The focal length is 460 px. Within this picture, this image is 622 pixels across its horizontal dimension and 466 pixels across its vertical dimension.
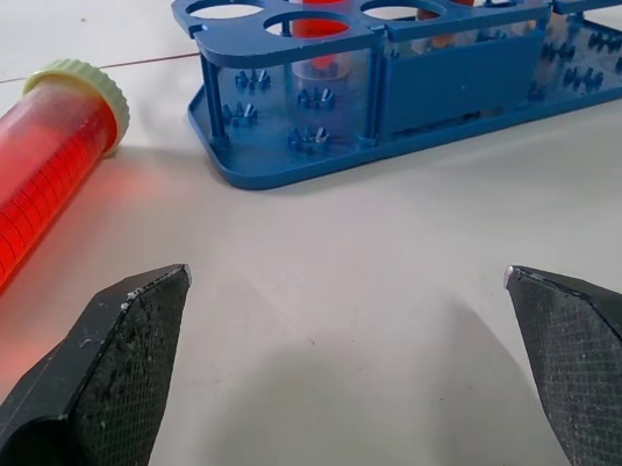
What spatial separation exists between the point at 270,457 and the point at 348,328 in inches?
1.44

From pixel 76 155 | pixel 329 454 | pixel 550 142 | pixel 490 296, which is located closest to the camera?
pixel 329 454

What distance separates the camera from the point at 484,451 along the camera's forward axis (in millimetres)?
88

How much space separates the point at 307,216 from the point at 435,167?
0.179 ft

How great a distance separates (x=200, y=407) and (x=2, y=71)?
23.1cm

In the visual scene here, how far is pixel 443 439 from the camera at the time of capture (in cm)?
9.1

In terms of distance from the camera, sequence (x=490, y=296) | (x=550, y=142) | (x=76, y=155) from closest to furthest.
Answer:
(x=490, y=296) → (x=76, y=155) → (x=550, y=142)

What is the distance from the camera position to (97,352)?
0.062 meters

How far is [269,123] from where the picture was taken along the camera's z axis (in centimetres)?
18.7

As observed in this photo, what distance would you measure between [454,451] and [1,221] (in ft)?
0.395

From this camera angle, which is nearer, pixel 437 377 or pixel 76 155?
pixel 437 377

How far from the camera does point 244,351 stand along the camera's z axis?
108 mm

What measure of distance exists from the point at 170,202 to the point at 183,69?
0.115m

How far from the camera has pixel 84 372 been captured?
5.9cm

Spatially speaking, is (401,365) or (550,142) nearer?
(401,365)

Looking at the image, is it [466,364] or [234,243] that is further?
[234,243]

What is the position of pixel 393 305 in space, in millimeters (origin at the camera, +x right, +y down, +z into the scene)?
(21, 19, 118)

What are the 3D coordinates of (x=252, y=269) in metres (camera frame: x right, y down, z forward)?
(-0.016, 0.010, 0.128)

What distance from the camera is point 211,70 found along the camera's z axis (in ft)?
0.486

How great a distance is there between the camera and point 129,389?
0.069 metres

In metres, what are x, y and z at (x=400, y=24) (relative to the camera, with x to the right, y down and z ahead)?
(0.028, -0.066, 0.147)

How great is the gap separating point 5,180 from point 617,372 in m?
0.142

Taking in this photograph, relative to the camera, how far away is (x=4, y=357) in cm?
10.7
